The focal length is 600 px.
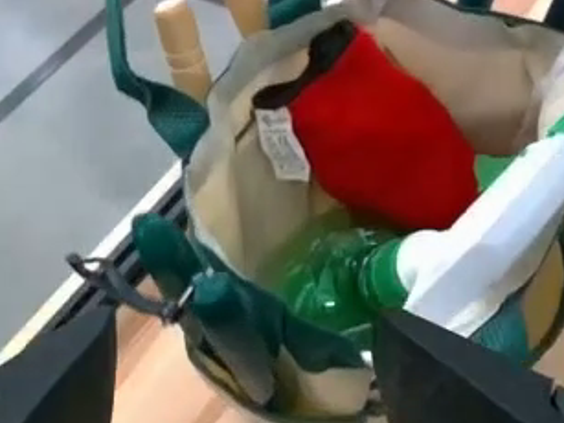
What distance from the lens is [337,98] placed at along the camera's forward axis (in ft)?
0.908

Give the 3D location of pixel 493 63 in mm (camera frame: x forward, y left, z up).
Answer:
(277, -89, 63)

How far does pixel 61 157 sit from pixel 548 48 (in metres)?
1.550

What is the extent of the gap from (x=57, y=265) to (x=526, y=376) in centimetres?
146.6

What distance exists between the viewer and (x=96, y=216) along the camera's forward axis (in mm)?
1493

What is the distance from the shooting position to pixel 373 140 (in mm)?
278

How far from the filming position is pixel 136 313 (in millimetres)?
361

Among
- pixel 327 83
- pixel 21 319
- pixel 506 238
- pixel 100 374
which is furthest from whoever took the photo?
pixel 21 319

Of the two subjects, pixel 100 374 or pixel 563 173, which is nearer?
pixel 100 374

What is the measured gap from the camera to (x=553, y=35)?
0.837 ft

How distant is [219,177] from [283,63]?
0.225ft

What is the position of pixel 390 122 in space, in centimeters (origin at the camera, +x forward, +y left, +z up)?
(27.7, -4.7, 3.9)

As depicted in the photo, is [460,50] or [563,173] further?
[460,50]

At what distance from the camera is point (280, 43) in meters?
0.283

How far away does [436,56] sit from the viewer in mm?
287

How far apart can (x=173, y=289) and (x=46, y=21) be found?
2.080m

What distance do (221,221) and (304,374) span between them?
0.288ft

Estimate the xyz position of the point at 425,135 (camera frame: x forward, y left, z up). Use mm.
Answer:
(279, -62, 33)

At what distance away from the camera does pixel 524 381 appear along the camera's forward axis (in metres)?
0.079

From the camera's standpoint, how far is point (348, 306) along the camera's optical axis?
10.37 inches

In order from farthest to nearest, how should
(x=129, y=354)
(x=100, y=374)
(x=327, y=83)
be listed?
1. (x=129, y=354)
2. (x=327, y=83)
3. (x=100, y=374)

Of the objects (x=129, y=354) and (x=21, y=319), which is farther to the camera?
(x=21, y=319)

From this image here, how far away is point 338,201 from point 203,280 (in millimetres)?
148
